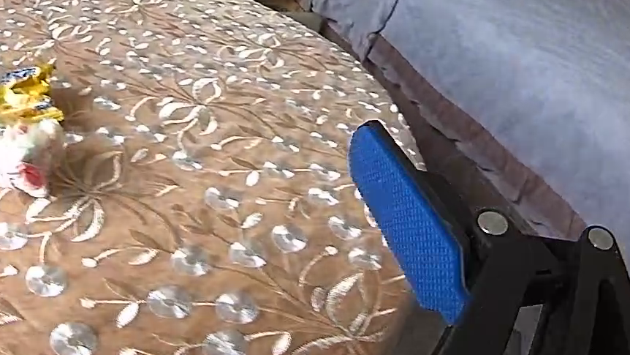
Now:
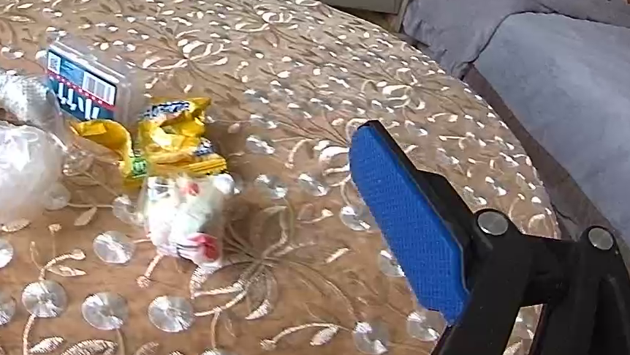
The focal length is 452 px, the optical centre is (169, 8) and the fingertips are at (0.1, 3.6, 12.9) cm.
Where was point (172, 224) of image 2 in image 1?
[5, 159]
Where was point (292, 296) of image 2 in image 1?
[117, 224]
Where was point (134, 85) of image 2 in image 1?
[0, 62]
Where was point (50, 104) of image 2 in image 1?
out of view
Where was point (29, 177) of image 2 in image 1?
out of view
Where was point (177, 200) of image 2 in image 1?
[9, 140]
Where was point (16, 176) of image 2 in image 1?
out of view
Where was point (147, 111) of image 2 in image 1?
[3, 78]
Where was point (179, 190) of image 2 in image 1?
[12, 132]
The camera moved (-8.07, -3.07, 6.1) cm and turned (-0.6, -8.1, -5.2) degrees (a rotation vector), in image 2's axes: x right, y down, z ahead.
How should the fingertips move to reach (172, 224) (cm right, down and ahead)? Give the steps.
Same point in image 1: (5, 159)
Lens distortion: too large to triangulate
Estimated depth ≈ 22.8 cm
Right of the camera ≈ 0.2 cm
Down from the camera ≈ 11.9 cm
From the fingertips = (right, down, depth) − fingertips = (0.2, 11.9, 22.8) − (0.1, 3.6, 12.9) = (0.1, 8.3, 9.9) cm
Between the fingers? no
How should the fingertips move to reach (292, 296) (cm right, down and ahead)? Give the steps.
Same point in image 1: (117, 224)
Lens distortion: too large to triangulate
Estimated depth ≈ 21.7 cm
Right of the camera ≈ 7.2 cm
Down from the camera ≈ 16.9 cm
From the fingertips = (right, down, depth) − fingertips = (7.2, 16.9, 21.7) − (0.1, 3.6, 12.9) = (7.1, 13.3, 8.8) cm
Between the fingers? no
